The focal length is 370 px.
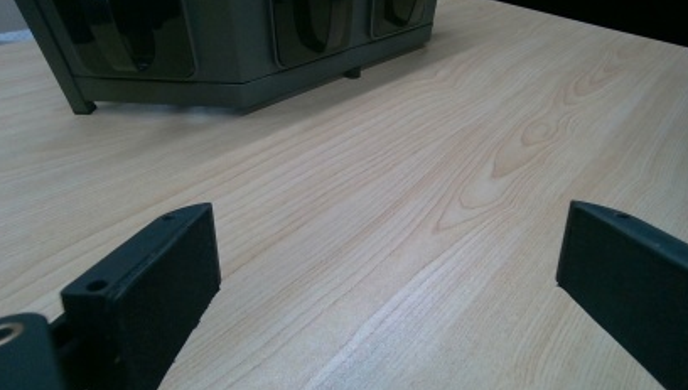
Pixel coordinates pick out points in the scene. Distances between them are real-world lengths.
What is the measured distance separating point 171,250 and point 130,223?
0.161 meters

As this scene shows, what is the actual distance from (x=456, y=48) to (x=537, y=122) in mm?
196

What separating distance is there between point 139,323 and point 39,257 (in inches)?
6.75

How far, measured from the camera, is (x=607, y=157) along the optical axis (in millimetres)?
281

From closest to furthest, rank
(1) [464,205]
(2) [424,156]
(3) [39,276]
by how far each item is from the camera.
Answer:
(3) [39,276] < (1) [464,205] < (2) [424,156]

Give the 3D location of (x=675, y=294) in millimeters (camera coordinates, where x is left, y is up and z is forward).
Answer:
(-59, -18, 64)

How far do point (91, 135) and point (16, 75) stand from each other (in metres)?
0.161

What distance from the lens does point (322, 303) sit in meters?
0.172

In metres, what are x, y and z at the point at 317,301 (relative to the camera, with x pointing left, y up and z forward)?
(0.012, -0.050, 0.173)

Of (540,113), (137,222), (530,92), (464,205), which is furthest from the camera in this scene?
(530,92)

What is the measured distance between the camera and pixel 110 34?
231mm

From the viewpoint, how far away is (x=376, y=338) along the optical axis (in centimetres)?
16.0

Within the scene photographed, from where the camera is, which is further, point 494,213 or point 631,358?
point 494,213

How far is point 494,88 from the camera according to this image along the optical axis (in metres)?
0.376

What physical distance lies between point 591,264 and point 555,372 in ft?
0.308

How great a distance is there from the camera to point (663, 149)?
0.294 metres

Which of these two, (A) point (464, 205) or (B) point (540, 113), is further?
(B) point (540, 113)

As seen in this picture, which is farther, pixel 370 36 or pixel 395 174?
pixel 370 36

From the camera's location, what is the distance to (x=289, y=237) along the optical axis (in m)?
0.205

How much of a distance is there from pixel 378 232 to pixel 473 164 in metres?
0.103

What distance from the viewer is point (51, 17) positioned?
246mm

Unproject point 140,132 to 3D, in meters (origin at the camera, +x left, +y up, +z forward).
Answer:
(0.156, 0.048, 0.283)

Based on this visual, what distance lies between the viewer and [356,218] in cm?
21.8
